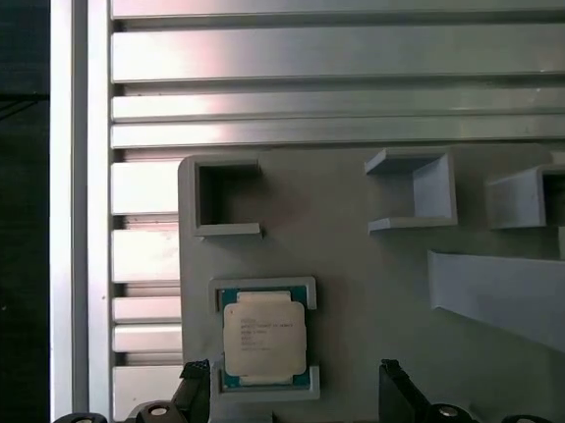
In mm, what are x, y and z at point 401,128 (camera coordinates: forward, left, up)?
(235, -71, 50)

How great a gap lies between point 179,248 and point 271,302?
0.06 m

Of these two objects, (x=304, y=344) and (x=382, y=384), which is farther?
(x=304, y=344)

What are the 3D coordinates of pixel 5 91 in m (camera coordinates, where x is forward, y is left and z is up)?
(1.084, 0.791, 0.343)

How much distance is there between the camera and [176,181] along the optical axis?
0.753 ft

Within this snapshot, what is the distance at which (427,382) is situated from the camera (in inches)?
8.64

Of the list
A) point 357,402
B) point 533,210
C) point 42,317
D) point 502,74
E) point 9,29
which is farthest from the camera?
point 9,29

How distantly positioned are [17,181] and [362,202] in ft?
3.79

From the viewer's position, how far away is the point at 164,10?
23.6 cm

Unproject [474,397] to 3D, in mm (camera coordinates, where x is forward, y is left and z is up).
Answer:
(220, -108, -106)

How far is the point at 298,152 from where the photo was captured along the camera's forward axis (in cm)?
22.7

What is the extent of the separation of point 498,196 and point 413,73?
0.288ft

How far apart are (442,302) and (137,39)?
0.23m

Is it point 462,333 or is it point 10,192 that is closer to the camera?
point 462,333

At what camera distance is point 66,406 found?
21.6 centimetres

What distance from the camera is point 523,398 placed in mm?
221

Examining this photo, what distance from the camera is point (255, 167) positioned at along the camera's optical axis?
199 mm

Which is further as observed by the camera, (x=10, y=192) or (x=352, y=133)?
(x=10, y=192)

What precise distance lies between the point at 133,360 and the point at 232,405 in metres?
0.06

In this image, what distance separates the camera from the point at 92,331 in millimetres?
222

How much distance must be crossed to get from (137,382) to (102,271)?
6.8 cm

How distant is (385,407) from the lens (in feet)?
0.44

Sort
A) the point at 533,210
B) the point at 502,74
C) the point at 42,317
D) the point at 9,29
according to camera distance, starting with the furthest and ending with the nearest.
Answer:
the point at 9,29 → the point at 42,317 → the point at 502,74 → the point at 533,210
